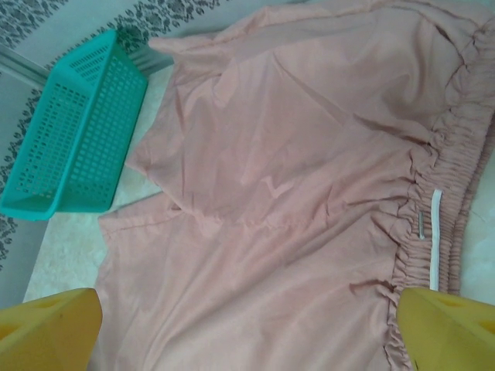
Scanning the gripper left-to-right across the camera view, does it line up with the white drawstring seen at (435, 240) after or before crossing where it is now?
after
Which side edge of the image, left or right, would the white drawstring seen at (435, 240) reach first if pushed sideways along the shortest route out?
right
